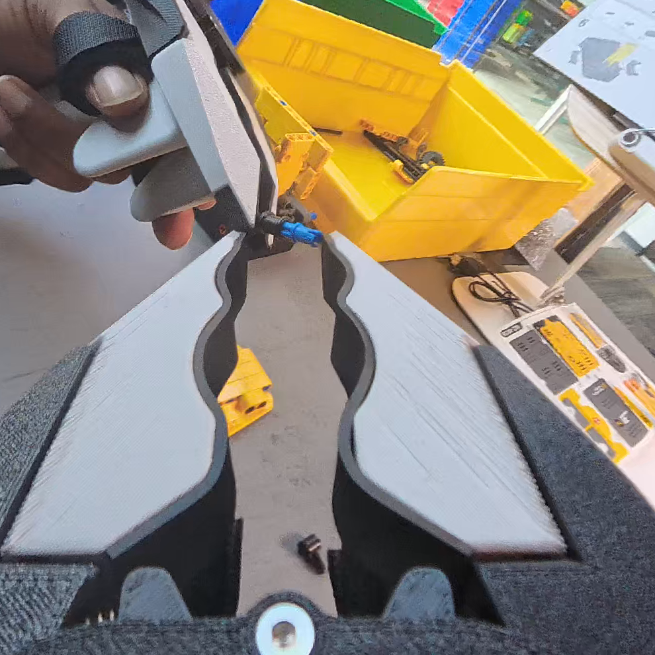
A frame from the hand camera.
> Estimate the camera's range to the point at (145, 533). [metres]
0.06 metres.
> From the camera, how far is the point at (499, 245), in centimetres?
55 centimetres.
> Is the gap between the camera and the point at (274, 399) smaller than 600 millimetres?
Yes.
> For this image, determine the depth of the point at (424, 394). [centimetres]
9 centimetres.
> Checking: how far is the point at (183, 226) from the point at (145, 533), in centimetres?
17 centimetres.
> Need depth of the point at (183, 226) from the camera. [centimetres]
21 centimetres.
